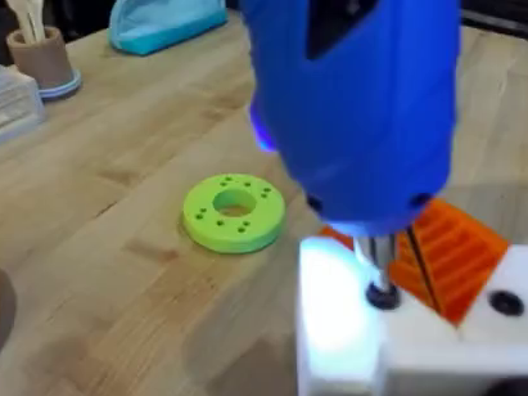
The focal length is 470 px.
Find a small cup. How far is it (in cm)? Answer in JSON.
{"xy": [40, 57], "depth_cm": 53.3}
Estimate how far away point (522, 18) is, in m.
1.556
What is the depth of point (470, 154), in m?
0.529
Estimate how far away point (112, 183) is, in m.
0.448
